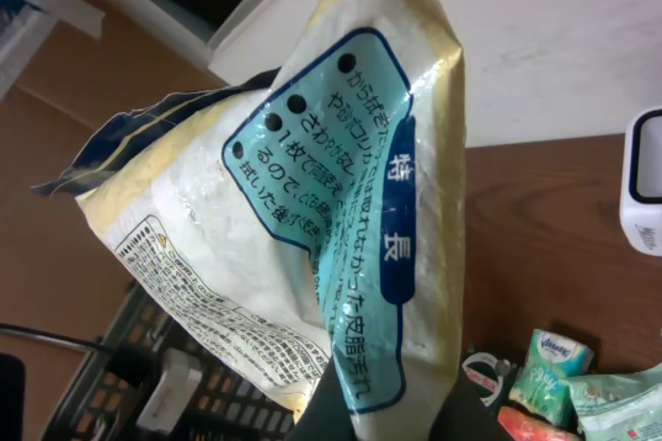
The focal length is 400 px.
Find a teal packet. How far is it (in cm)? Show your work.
Position in the image: (560, 356)
Edge pixels: (536, 412), (566, 338)
Apparent span = √((566 - 536)² + (412 - 338)²) = 80 px
Actual span ≈ 7.2 cm
Distance from the camera = focal length · actual span / apparent span = 400 · 7.2 / 80 = 36.0 cm
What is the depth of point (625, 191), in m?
0.358
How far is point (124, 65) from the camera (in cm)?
79.0
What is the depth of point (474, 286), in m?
0.514
